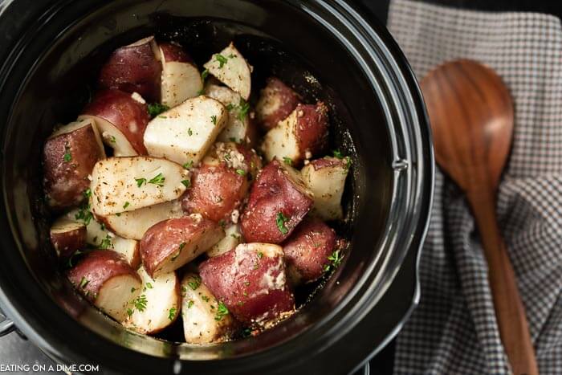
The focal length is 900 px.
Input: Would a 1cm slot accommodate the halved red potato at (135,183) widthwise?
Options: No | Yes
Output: No
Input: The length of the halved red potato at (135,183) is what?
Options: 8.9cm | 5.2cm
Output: 5.2cm
